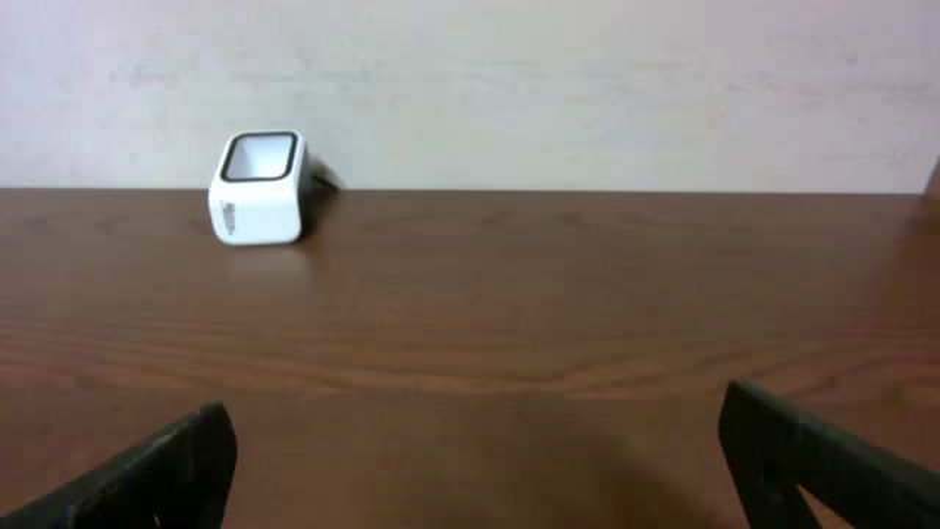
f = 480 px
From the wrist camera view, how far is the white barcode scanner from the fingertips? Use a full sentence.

From the fingertips, the distance to the white barcode scanner comes to 439 mm.

